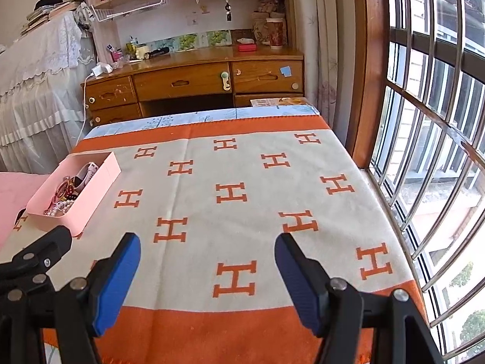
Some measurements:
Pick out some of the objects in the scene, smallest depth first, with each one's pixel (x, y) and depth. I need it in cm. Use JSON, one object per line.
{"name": "pink storage box", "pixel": [76, 219], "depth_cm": 32.7}
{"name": "wooden desk", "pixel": [214, 77], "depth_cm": 104.4}

